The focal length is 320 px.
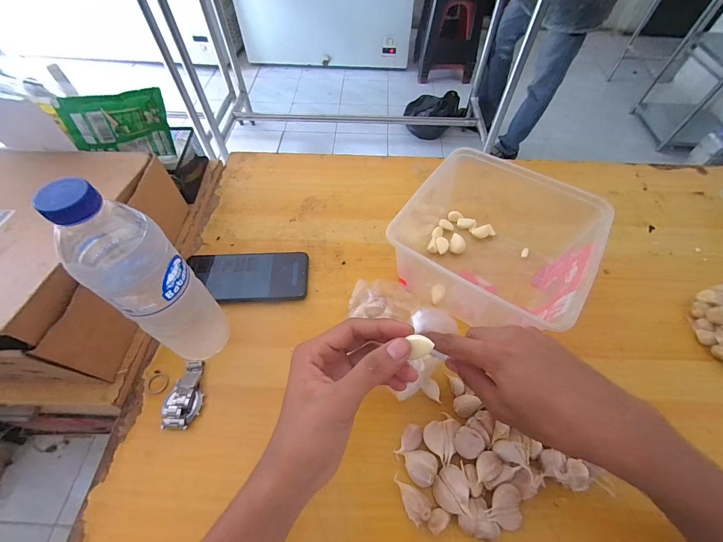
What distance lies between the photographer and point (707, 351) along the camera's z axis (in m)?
0.369

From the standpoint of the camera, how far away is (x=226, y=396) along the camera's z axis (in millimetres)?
339

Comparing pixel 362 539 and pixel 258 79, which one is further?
pixel 258 79

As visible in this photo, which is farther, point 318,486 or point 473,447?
point 473,447

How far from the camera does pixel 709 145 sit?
133.3 cm

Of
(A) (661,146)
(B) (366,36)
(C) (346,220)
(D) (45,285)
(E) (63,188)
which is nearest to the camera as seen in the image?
(E) (63,188)

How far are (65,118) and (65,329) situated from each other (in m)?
0.273

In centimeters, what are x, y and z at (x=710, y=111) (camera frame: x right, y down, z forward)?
(163.9, -75.0, 148.7)

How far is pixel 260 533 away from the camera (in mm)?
208

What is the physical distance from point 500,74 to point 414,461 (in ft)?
5.408

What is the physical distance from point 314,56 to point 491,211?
2152 millimetres

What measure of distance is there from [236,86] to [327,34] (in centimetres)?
80.5

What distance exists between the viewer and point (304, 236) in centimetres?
46.5

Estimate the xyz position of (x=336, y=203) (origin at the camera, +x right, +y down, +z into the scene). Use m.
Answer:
(-0.039, -0.108, 0.504)

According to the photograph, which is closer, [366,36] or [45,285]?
[45,285]

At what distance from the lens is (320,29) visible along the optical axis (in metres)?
2.024

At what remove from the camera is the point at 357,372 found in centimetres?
21.4

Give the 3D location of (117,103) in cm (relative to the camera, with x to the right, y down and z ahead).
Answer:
(-30.6, -21.0, 39.6)

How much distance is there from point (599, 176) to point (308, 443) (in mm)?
623

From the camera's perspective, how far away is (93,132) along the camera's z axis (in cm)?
40.0

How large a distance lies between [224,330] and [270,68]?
7.976 ft

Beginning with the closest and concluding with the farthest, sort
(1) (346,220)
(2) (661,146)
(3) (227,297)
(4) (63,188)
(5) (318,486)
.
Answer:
(4) (63,188) < (5) (318,486) < (3) (227,297) < (1) (346,220) < (2) (661,146)

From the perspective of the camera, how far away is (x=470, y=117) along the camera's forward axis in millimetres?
1629
